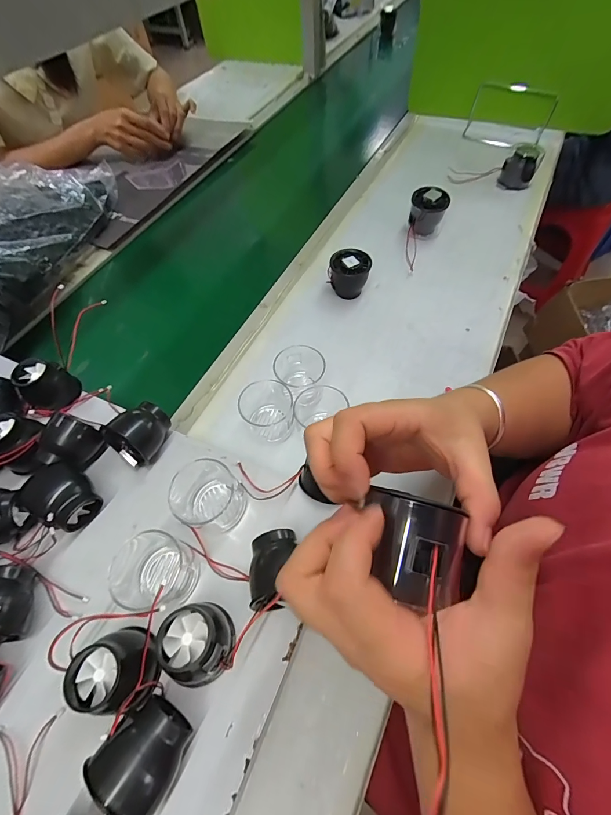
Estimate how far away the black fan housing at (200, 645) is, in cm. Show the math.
Endpoints: (195, 603), (195, 688)
Real span: about 6.7 cm
Span in the image = 688 - 603 = 85 px
Focal length: about 360 px
Depth = focal length * real span / span in the image = 360 * 6.7 / 85 = 28.4 cm
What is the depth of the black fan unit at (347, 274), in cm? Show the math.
Endpoints: (350, 248), (350, 299)
Real span: about 7.5 cm
Span in the image = 299 - 248 = 51 px
Depth = focal length * real span / span in the image = 360 * 7.5 / 51 = 52.9 cm
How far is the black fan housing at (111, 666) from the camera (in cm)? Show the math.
Endpoints: (67, 705), (154, 636)
Real span: about 8.5 cm
Span in the image = sqrt((154 - 67)^2 + (705 - 636)^2) = 111 px
Depth = focal length * real span / span in the image = 360 * 8.5 / 111 = 27.6 cm
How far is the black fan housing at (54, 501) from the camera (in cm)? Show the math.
Endpoints: (31, 476), (94, 519)
Real span: about 7.4 cm
Span in the image = sqrt((94 - 31)^2 + (519 - 476)^2) = 76 px
Depth = focal length * real span / span in the image = 360 * 7.4 / 76 = 35.1 cm
